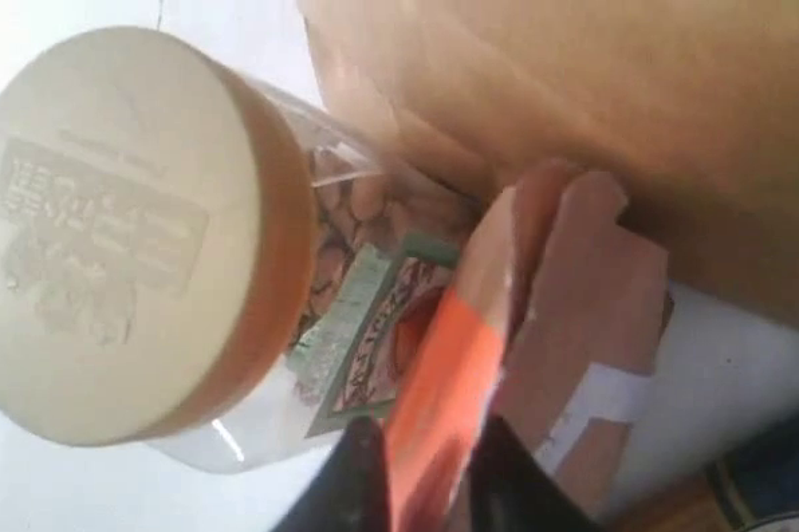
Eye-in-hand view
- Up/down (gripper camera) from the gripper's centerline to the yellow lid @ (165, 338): up
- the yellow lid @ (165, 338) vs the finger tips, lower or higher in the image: higher
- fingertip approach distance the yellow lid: 0.5 inches
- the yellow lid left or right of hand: left
